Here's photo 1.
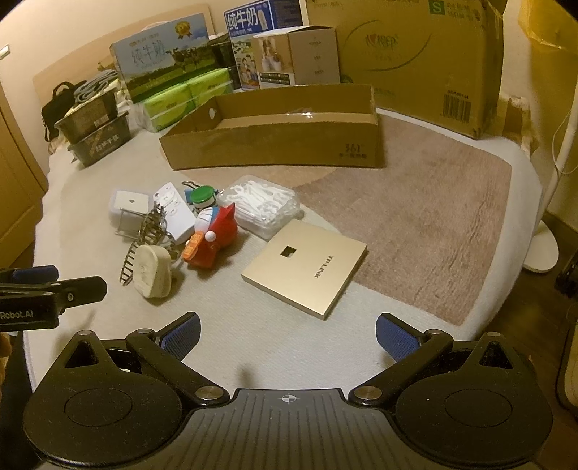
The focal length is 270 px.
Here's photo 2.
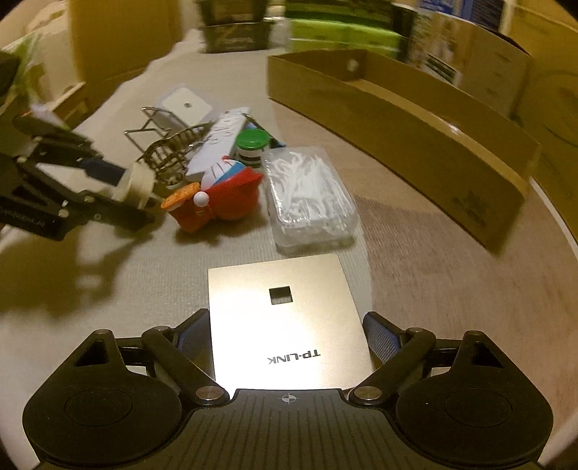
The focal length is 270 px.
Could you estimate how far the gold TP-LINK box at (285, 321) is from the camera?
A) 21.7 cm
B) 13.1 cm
B
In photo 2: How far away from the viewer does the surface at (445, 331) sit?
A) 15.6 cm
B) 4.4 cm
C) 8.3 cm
A
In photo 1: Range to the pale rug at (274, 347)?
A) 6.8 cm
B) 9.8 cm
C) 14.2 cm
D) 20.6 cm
D
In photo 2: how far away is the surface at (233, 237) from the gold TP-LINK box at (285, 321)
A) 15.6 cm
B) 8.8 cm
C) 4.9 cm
B
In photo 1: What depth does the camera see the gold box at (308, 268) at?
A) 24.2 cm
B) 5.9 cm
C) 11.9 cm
A
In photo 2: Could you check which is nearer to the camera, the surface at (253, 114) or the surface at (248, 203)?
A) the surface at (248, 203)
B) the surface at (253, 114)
A
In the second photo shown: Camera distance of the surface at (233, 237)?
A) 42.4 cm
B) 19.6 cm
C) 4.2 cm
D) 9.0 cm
B
